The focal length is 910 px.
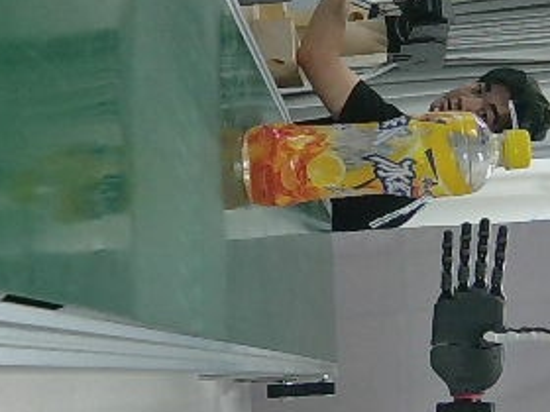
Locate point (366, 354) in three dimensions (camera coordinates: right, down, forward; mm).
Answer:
(180, 293, 1806)

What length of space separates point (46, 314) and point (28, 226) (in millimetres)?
32

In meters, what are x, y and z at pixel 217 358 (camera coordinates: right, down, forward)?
(-0.038, 0.099, 0.591)

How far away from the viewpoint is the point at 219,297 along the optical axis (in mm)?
604

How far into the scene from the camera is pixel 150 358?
1.385 ft

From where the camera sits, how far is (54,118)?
30.7cm

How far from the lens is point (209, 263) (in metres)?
0.566

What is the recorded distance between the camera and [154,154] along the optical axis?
43.8 centimetres

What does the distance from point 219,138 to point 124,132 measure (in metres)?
0.241

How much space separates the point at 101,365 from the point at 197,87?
0.241 meters

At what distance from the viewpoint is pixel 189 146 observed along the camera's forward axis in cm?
52.2

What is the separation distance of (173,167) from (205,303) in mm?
110

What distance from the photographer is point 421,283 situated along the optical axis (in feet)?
5.950

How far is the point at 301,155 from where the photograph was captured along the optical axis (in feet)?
2.425

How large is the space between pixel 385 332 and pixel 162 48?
1408 millimetres

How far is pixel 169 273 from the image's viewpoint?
461mm

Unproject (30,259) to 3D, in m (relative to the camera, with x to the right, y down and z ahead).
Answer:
(-0.076, 0.017, 0.281)
